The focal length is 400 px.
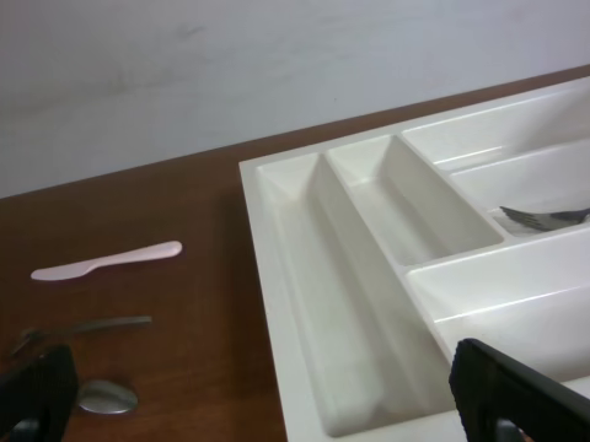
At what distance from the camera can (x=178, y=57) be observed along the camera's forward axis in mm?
529

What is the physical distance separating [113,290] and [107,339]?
2.44 inches

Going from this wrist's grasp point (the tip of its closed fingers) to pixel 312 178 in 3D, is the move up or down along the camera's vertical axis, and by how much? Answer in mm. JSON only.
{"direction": "up", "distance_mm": 80}

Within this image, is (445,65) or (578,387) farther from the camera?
(445,65)

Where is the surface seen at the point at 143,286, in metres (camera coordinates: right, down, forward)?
(-0.146, 0.063, 0.373)

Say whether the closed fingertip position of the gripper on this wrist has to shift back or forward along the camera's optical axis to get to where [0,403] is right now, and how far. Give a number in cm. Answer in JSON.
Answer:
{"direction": "back", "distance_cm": 2.9}

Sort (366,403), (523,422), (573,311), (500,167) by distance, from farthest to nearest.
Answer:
1. (500,167)
2. (573,311)
3. (366,403)
4. (523,422)

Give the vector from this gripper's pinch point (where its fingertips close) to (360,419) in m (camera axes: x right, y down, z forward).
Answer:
(0.048, 0.088, 0.152)

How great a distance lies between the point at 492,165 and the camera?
0.365m

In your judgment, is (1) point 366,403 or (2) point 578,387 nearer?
(2) point 578,387

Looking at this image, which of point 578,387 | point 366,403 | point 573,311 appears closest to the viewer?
point 578,387

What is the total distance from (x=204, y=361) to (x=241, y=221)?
0.175 metres

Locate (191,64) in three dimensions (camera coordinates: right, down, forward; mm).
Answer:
(-143, -215, 537)

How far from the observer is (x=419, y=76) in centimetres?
59.5

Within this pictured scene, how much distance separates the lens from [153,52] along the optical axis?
1.710ft

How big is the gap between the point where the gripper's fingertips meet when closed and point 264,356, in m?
0.206

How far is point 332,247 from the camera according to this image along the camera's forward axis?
38.1 cm

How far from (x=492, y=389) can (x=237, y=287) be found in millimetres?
285

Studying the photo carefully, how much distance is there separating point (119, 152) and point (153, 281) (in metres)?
0.292

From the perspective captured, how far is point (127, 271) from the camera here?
0.394m

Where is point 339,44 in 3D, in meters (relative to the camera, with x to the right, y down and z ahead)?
(0.061, -0.244, 0.555)

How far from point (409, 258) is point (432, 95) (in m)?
0.359

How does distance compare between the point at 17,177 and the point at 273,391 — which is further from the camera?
the point at 17,177

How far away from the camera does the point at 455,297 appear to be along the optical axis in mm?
288

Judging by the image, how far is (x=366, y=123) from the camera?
587 millimetres

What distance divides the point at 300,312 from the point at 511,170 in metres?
0.229

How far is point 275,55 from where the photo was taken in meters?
0.549
